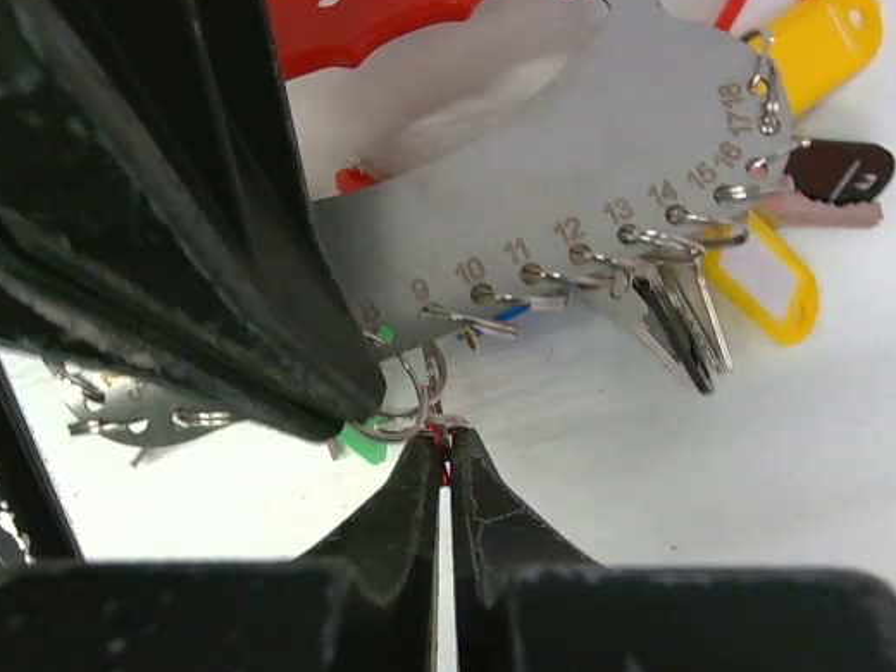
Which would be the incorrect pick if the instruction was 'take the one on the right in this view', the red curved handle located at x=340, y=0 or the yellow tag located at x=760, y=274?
the red curved handle
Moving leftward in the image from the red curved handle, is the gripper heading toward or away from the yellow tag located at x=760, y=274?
away from
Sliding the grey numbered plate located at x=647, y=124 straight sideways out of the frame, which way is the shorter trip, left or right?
right
